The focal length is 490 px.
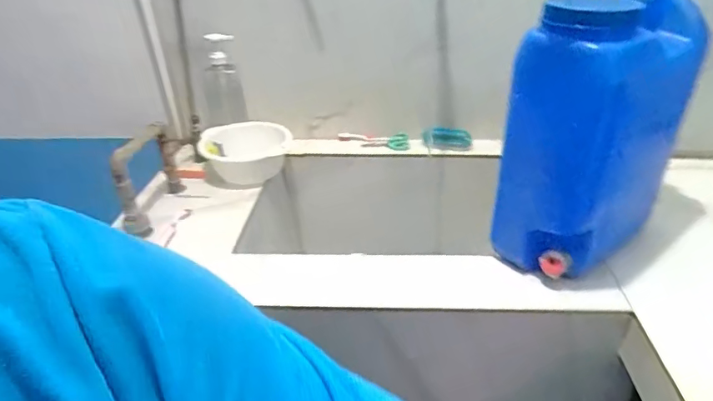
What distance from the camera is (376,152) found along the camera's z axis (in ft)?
3.986

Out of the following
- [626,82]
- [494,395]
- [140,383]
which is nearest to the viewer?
[140,383]

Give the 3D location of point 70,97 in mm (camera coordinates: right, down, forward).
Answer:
(-853, -306, 1499)

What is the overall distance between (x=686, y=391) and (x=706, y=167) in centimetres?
68.8

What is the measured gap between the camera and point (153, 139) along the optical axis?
1009 mm

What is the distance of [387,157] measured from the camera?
1.209m

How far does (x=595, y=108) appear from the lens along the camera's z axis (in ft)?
2.139

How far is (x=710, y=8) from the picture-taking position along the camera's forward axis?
1.051 meters

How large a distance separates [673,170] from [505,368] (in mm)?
718

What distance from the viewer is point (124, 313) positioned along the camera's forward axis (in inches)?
6.55

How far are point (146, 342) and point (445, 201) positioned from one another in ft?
3.621

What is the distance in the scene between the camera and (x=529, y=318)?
738 millimetres

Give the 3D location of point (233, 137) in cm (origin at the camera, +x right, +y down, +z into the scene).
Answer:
(-27.4, -14.0, 111.0)

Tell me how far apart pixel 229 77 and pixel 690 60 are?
35.95 inches

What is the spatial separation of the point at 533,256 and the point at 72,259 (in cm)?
72.5

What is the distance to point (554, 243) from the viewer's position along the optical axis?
0.742 metres

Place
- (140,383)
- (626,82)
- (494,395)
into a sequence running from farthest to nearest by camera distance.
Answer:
(494,395) → (626,82) → (140,383)

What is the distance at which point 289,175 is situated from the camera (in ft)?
3.886

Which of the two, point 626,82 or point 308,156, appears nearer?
point 626,82

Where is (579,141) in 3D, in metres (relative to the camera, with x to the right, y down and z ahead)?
(0.318, -0.084, 0.682)

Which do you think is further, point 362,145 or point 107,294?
point 362,145

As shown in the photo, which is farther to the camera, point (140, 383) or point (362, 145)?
point (362, 145)

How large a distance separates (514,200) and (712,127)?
2.599ft
